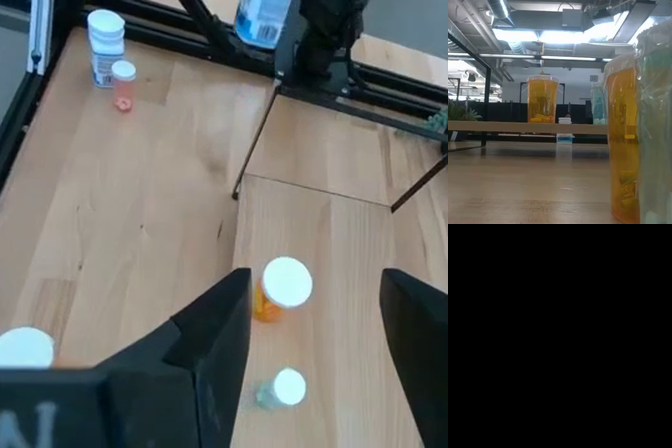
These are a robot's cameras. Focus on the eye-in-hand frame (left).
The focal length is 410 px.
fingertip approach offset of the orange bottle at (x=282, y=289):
0.210 metres
